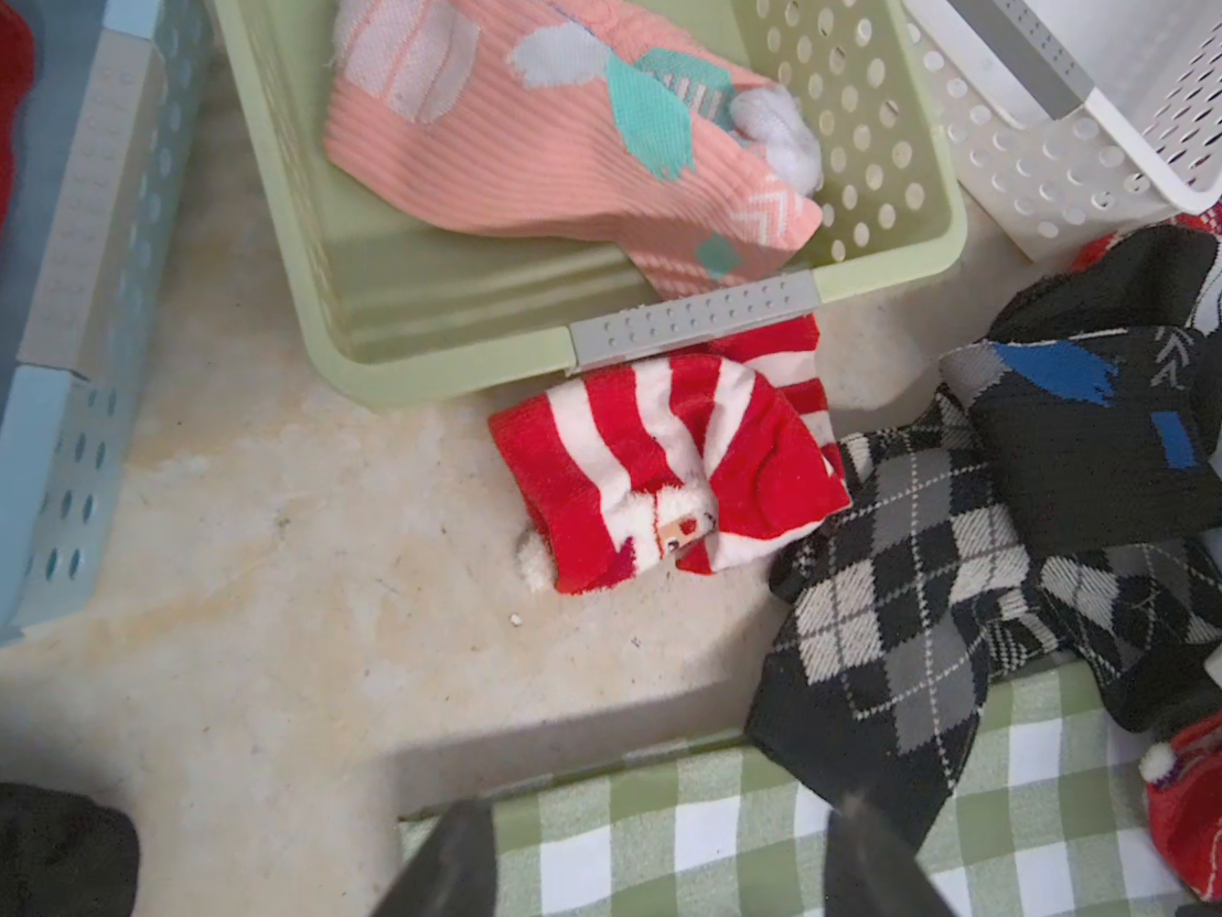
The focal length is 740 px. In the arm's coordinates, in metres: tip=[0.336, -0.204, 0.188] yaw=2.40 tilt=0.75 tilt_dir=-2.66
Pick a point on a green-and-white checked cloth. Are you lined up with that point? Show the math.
Green-and-white checked cloth: at (654, 859)
Going straight down, the gripper lands at: (488, 677)
Gap right in the picture ≈ 0.056 m
Gap up in the picture ≈ -0.055 m
Picture right, in the arm's axes = (cos(yaw), sin(yaw)) = (cos(2.40), sin(2.40)) = (-0.737, 0.675)
Picture up, in the arm's axes = (-sin(yaw), cos(yaw)) = (-0.675, -0.737)
Move = gap right * picture right + gap up * picture up = 0.056 * (-0.737, 0.675) + (-0.055) * (-0.675, -0.737) = (-0.004, 0.078) m
Goal = tip + move = (0.336, -0.204) + (-0.004, 0.078) = (0.332, -0.126) m
Distance to move = sqrt((-0.004)^2 + 0.078^2) = 0.078 m
Lined up (within 0.02 m)? 0.078 >= 0.02, so no
